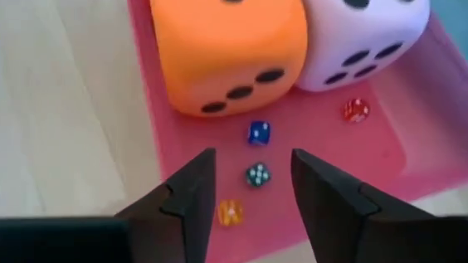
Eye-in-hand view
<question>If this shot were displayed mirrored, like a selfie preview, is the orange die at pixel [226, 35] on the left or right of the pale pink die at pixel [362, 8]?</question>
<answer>right</answer>
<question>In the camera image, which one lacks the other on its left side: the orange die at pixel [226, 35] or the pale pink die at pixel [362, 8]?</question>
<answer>the orange die</answer>
